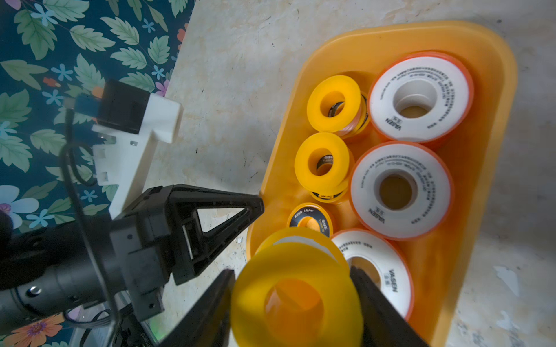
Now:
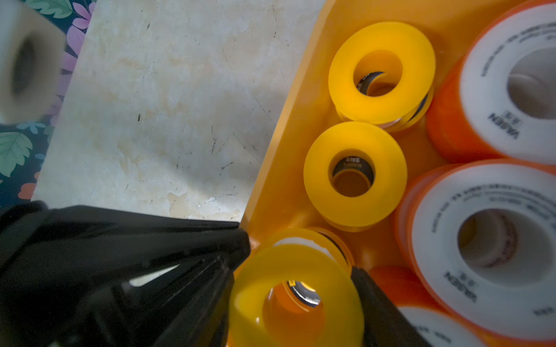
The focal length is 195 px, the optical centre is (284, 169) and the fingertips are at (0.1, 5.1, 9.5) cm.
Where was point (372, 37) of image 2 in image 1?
[329, 84]
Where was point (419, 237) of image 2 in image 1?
[355, 192]
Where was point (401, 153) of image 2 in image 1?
[346, 146]
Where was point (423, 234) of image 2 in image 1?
[356, 190]
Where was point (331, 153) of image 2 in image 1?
[309, 152]
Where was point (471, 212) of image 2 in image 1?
[379, 173]
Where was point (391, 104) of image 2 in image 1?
[340, 120]
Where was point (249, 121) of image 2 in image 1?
[266, 143]
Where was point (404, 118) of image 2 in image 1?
[355, 128]
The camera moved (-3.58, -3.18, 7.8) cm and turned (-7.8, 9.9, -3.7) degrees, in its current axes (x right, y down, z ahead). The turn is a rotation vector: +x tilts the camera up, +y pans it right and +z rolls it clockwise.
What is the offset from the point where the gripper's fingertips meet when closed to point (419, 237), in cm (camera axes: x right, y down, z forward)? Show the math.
Match in image 1: (355, 192)
Lens distortion: small
Corrected for the turn = (355, 192) rotated by (7.8, -9.9, 3.7) degrees = (318, 168)
Shift in x = 318 - 419 = -101 px
Pixels from centre = 318 - 284 = 34 px
Depth = (focal length * move right - pixels from centre * move ahead) / shift = (195 * (-3.58) - 34 * 7.8) / (-101) = (-698.1 - 265.2) / (-101) = -963.3 / (-101) = 9.5 cm
Right of the camera ~ 6.6 cm
Down from the camera ~ 3.1 cm
Offset = (right, down, depth) - fingertips = (6.6, 3.1, 9.5) - (0.1, 5.1, 9.5) = (6.5, -2.0, 0.0) cm
Between the fingers? no
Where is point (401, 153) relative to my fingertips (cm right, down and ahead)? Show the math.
Match in image 1: (346, 146)
Lens distortion: small
Corrected for the turn = (346, 146) rotated by (7.8, -9.9, 3.7) degrees = (314, 123)
Shift in x = 314 - 401 = -87 px
Pixels from centre = 314 - 284 = 30 px
Depth = (focal length * move right - pixels from centre * move ahead) / shift = (195 * (-3.58) - 30 * 7.8) / (-87) = (-698.1 - 234) / (-87) = -932.1 / (-87) = 10.7 cm
Right of the camera = (x - centre x) * depth / focal length = (401 - 284) * 10.7 / 195 = 6.4 cm
Down from the camera = (y - centre y) * depth / focal length = (153 - 169) * 10.7 / 195 = -0.9 cm
Offset = (right, down, depth) - fingertips = (6.4, -0.9, 10.7) - (0.1, 5.1, 9.5) = (6.3, -6.0, 1.2) cm
Between the fingers? no
